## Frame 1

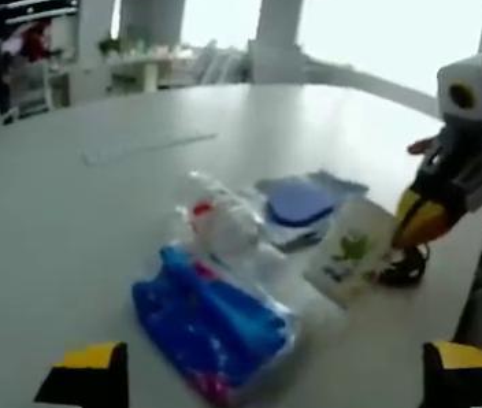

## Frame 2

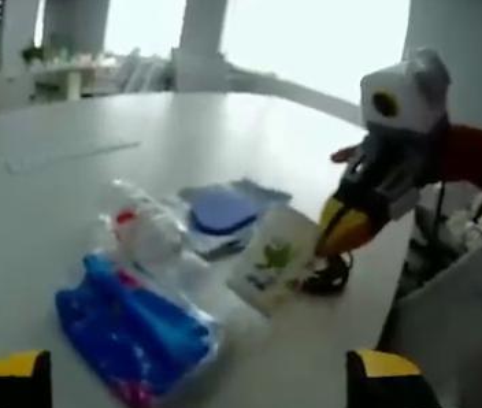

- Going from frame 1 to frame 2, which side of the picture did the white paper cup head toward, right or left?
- left
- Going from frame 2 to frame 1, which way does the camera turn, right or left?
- left
